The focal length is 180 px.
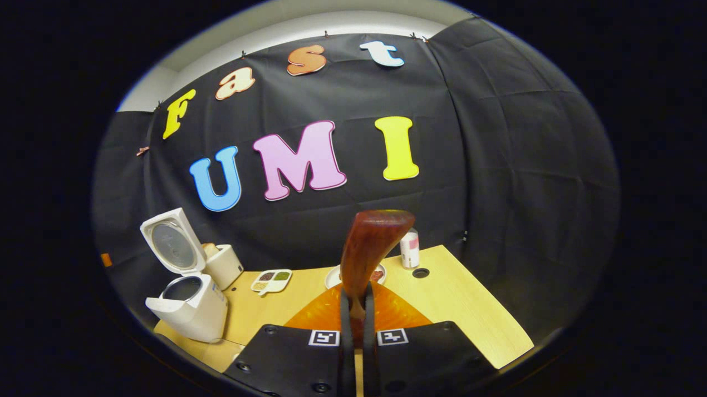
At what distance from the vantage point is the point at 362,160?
2.262 ft

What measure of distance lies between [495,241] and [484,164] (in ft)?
1.302

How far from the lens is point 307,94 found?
0.631 m

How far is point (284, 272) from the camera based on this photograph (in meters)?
0.608

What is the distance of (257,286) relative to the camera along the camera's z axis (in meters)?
0.523

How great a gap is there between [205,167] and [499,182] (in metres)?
1.346

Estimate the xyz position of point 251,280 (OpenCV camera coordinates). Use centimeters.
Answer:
(-42.9, 38.5, 57.7)

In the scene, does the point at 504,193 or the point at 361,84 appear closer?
the point at 504,193

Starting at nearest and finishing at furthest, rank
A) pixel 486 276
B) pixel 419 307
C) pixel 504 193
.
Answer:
pixel 419 307
pixel 504 193
pixel 486 276

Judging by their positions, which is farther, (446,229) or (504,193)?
(446,229)

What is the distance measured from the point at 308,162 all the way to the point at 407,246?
50.2 cm

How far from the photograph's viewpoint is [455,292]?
13.40 inches

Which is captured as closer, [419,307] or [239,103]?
[419,307]

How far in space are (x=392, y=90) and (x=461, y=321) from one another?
96.0cm

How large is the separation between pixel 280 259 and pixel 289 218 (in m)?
0.240

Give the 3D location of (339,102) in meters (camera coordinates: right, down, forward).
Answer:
(-0.058, -0.464, 0.648)

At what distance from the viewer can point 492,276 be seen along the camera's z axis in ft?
1.903

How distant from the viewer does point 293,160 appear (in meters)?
0.670

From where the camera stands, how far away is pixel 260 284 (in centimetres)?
53.5

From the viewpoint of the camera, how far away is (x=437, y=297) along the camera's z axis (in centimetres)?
34.8

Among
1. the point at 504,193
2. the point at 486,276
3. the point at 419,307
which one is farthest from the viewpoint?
the point at 486,276

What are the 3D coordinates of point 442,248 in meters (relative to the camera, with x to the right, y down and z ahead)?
(0.325, 0.207, 0.570)

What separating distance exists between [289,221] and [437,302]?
0.635 metres
